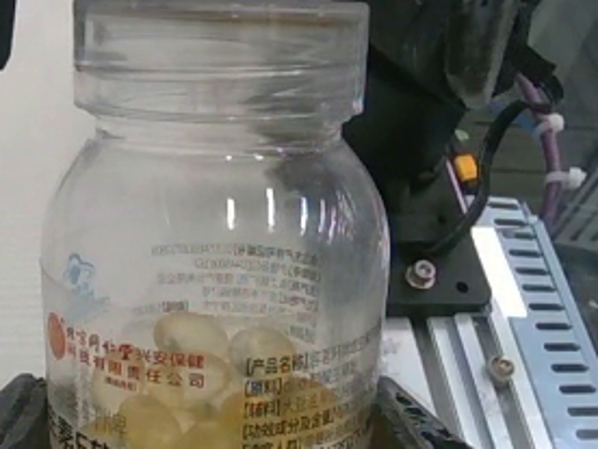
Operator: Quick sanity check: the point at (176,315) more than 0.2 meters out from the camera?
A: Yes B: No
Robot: B
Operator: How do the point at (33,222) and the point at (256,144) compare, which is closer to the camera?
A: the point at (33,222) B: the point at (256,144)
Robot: B
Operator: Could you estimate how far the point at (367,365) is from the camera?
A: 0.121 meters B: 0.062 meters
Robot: A
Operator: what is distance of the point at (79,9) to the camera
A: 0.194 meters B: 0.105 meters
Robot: B
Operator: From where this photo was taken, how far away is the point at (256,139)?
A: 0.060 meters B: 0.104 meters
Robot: B
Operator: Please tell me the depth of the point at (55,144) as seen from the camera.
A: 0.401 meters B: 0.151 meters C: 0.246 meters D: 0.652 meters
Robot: A
